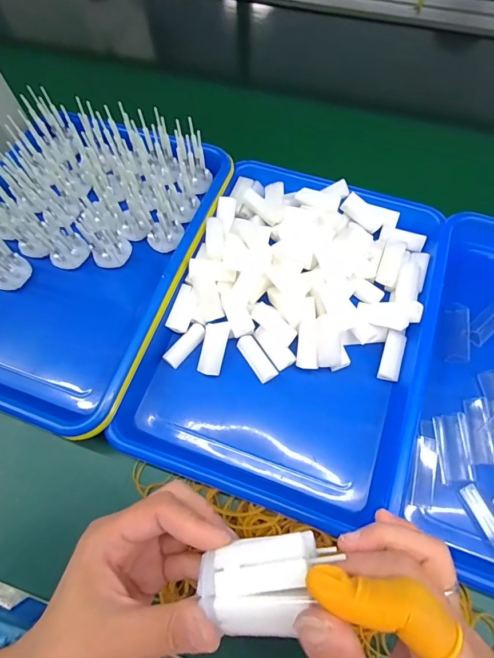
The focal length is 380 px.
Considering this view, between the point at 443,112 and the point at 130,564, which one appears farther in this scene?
the point at 443,112

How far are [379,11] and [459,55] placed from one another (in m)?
0.38

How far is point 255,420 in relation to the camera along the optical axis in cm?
34.2

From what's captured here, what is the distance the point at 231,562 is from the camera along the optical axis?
0.19 meters

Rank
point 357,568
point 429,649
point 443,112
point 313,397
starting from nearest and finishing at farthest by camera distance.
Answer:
point 429,649 → point 357,568 → point 313,397 → point 443,112

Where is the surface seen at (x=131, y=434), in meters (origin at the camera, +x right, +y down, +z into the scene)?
(-0.098, 0.090, 0.323)

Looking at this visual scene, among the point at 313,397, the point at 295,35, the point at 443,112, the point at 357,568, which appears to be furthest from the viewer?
the point at 443,112

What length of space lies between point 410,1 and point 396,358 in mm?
1651

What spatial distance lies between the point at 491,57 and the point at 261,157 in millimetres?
960

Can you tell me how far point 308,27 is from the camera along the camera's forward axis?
135.6 centimetres

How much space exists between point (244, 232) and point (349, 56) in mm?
1440

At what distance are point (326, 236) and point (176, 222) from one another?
0.15 meters

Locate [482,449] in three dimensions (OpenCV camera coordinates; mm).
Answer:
(197, 101, 320)

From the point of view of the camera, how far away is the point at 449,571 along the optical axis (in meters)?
0.18

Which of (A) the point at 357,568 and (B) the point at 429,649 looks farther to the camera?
(A) the point at 357,568

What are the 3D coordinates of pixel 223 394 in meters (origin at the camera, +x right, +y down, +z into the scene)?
(-0.022, 0.061, 0.352)

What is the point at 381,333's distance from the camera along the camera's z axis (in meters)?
0.35

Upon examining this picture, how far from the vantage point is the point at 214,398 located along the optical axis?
35.1cm

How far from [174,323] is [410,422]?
0.23 meters

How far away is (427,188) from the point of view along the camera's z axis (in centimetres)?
170.8

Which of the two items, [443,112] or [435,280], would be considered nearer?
[435,280]

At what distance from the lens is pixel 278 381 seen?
350 millimetres

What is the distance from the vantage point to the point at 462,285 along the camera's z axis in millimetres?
380
